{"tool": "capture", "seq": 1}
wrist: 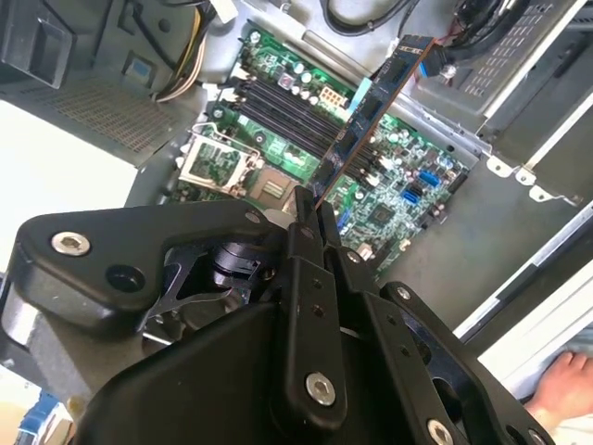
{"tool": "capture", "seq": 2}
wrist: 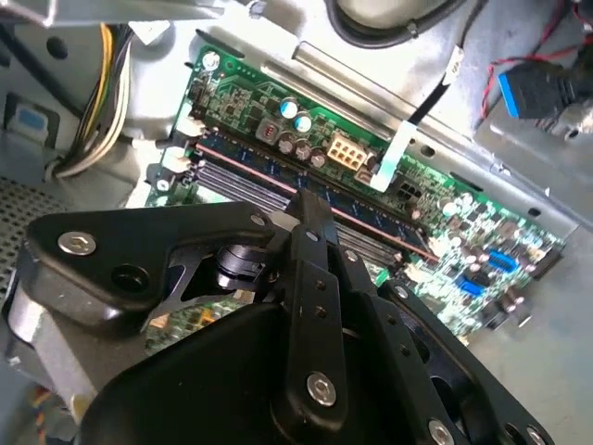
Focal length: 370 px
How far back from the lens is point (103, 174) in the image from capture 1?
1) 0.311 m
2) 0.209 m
2)
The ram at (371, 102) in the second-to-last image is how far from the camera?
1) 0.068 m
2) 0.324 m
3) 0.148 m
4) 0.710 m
3)
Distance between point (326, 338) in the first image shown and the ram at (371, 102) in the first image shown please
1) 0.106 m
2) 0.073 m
1)
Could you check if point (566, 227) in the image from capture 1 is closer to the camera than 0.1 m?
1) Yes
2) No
2)
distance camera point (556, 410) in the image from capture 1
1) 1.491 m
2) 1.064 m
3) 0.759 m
3)
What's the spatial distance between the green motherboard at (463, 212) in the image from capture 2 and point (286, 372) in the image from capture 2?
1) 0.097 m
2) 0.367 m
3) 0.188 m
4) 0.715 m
3)
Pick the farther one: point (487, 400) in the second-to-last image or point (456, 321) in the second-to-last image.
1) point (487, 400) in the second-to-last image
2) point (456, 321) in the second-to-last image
2)
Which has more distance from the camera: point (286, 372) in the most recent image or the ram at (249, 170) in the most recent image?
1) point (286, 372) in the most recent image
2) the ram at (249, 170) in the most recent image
2)
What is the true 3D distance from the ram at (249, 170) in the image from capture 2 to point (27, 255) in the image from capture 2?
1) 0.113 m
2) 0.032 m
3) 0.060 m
1)
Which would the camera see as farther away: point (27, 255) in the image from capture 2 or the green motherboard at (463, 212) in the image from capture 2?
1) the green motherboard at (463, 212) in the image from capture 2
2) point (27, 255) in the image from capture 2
1)
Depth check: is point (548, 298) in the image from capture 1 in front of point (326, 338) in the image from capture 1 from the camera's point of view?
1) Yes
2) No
2)
